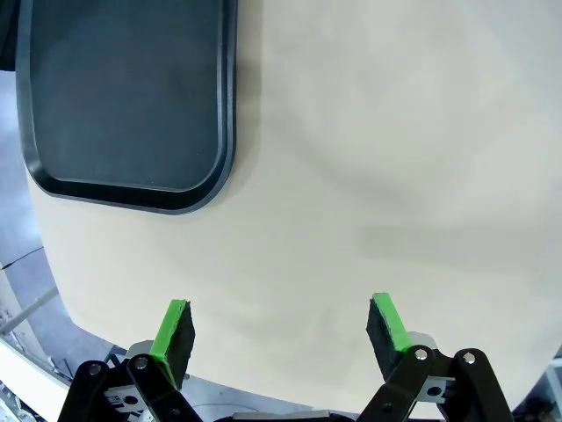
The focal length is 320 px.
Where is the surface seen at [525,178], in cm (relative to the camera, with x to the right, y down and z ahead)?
(16.0, -2.5, 16.4)

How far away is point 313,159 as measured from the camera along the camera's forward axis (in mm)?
201

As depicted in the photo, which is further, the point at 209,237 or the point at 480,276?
the point at 209,237

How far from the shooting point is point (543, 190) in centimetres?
16.1

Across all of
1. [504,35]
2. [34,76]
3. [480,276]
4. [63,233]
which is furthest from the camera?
[63,233]

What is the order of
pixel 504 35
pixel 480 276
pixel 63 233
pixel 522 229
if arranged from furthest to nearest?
1. pixel 63 233
2. pixel 480 276
3. pixel 522 229
4. pixel 504 35

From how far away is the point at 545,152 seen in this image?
0.153 meters

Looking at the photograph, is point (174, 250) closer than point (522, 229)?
No

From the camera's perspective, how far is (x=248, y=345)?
28.0 centimetres

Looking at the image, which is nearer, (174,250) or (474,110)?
(474,110)

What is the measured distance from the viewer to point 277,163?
0.208m

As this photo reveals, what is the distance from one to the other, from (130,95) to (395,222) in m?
0.217

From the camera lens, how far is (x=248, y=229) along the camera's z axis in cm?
23.3

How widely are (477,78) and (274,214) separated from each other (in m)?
0.163

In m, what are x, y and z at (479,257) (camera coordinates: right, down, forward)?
(0.140, 0.029, 0.192)

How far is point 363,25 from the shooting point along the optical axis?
161 mm

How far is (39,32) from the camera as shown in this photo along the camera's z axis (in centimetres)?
21.6

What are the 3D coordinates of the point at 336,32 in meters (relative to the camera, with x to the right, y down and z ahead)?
(0.034, -0.110, 0.167)

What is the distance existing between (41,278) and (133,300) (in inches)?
91.24

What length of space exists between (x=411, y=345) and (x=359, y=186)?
121 millimetres

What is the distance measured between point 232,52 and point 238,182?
0.089 m

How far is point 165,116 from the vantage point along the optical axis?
0.704 ft

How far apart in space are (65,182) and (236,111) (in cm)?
20.4
